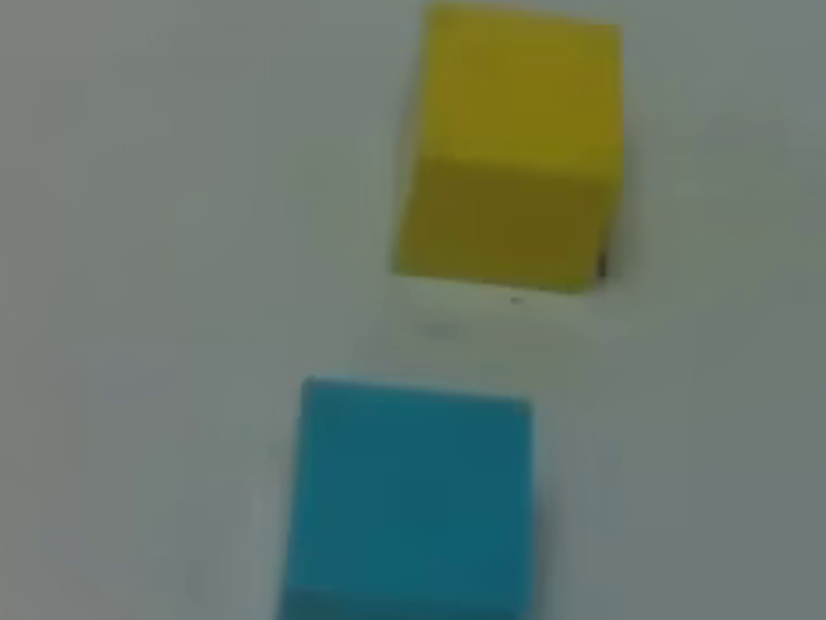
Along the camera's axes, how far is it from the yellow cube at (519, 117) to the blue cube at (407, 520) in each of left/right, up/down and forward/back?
left 1.6cm / down 7.1cm / back 5.4cm
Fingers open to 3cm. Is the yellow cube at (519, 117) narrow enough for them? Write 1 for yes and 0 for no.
0
